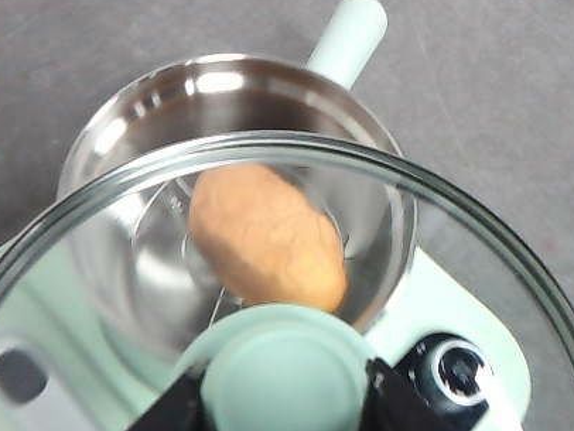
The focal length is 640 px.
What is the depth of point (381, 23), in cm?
36.8
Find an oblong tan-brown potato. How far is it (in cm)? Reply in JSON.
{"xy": [270, 246], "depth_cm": 27.8}
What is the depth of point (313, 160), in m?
0.166
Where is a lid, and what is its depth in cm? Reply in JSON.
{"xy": [334, 228], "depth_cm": 29.1}
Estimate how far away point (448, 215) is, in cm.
16.3
